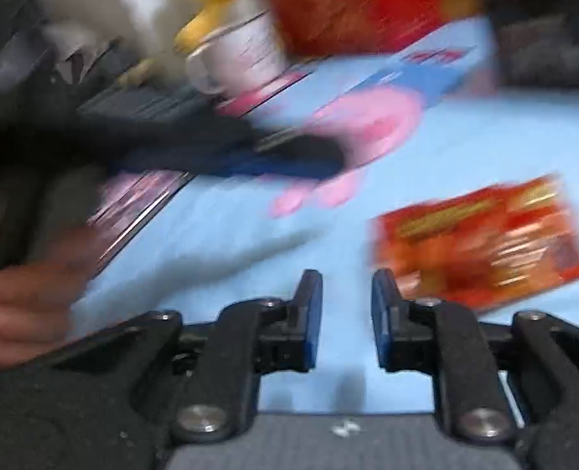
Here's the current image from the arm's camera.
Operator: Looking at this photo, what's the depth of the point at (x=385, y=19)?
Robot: The camera is 18.1 inches from the point at (x=385, y=19).
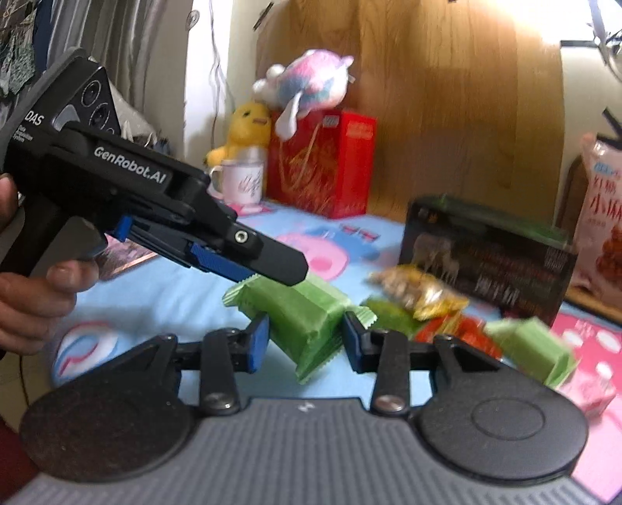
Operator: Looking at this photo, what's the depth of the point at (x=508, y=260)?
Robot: The camera is 9.1 inches from the point at (x=508, y=260).
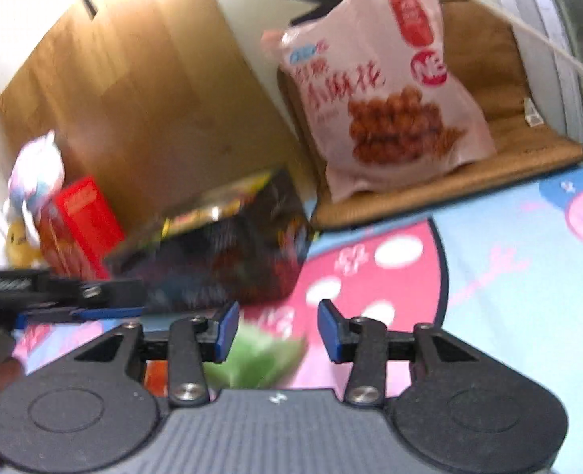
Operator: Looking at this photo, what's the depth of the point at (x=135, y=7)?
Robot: The camera is 12.6 inches from the point at (x=135, y=7).
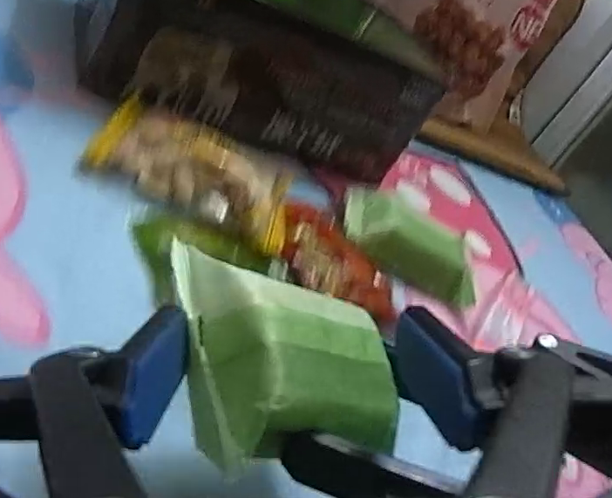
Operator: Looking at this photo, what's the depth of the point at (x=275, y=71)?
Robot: The camera is 13.0 inches from the point at (x=275, y=71).
